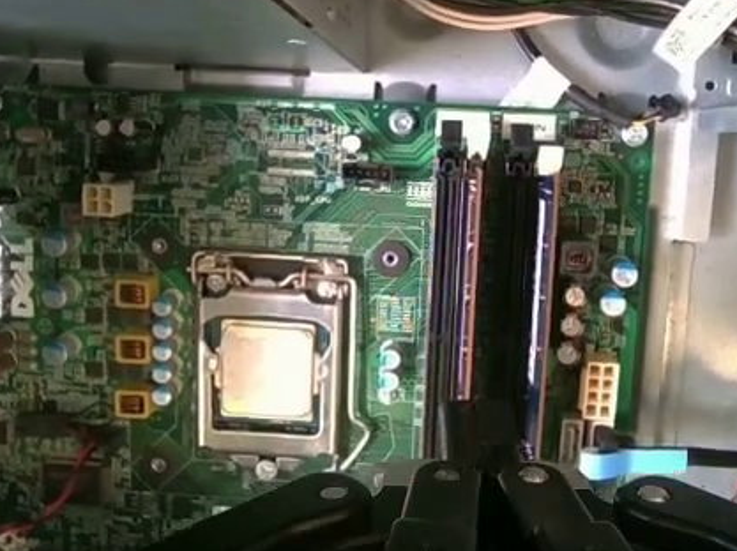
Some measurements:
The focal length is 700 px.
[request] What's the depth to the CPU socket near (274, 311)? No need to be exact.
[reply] 22 cm
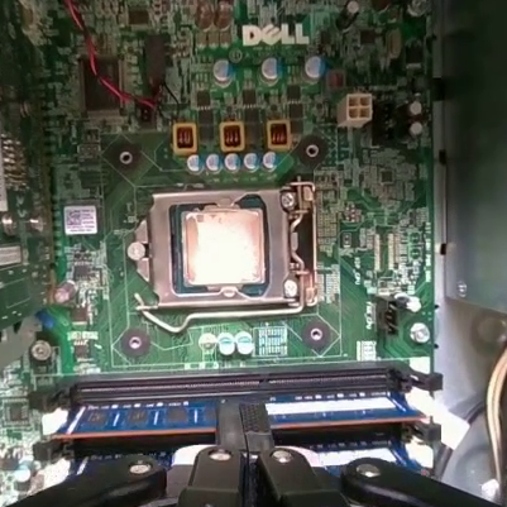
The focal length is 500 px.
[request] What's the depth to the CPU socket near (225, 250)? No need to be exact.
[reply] 20 cm
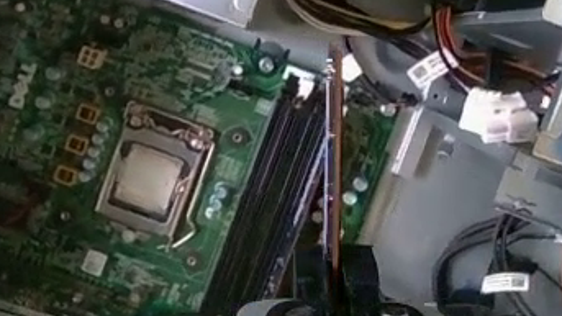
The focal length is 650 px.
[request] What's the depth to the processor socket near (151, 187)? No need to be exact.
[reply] 36 cm
